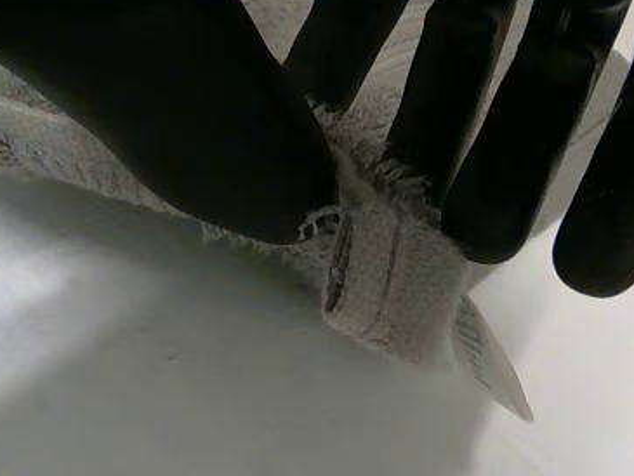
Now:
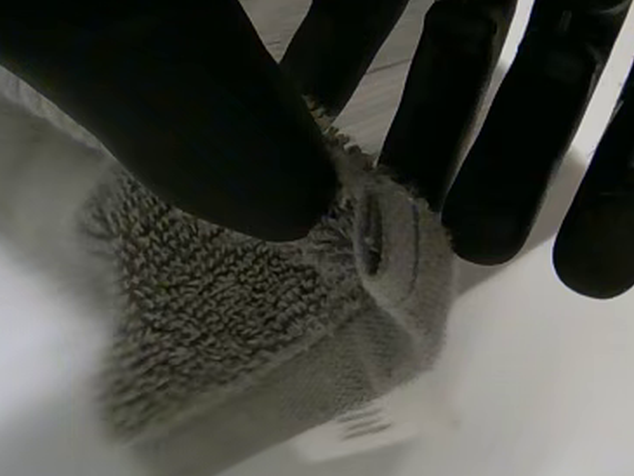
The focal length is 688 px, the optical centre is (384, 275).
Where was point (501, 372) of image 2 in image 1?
[602, 336]
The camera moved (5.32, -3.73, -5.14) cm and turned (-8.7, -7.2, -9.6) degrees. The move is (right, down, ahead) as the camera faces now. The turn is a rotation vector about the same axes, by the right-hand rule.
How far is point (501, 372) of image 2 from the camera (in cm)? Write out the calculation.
In image 1: (602, 336)
Lens distortion: small
Without the rotation = (602, 336) rotated by (8.7, 7.2, 9.6) degrees = (694, 277)
Shift in x = 694 - 501 = 193 px
Pixels from centre = 694 - 384 = 310 px
Depth = (focal length * move right - pixels from centre * move ahead) / shift = (688 * 5.32 - 310 * (-5.14)) / 193 = (3660.16 - (-1593.4)) / 193 = 5253.56 / 193 = 27.2 cm
